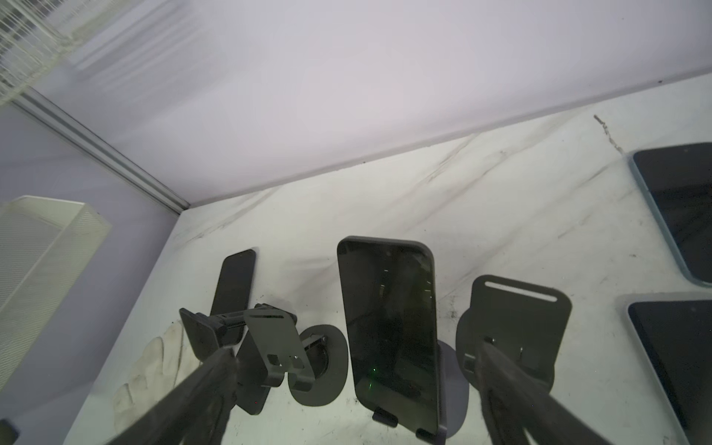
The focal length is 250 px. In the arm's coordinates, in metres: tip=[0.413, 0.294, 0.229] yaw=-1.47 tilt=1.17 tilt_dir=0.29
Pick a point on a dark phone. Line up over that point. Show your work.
Dark phone: at (391, 328)
Spot straight below the gripper: (419, 394)
Offset right in the image: about -0.008 m
Offset up in the image: about 0.035 m
Image right, in the arm's axes = (cos(yaw), sin(yaw)) = (cos(-1.47), sin(-1.47)) = (0.101, -0.995)
Image up, in the arm's axes = (-sin(yaw), cos(yaw)) = (0.995, 0.101)
Move = offset right * image right + offset up * image up = -0.008 * (0.101, -0.995) + 0.035 * (0.995, 0.101) = (0.034, 0.011) m
Goal = tip + move = (0.413, 0.294) + (0.034, 0.011) = (0.447, 0.305) m
Length of the move = sqrt(0.034^2 + 0.011^2) = 0.036 m
Lined up before the move (within 0.02 m)? 0.036 >= 0.02, so no
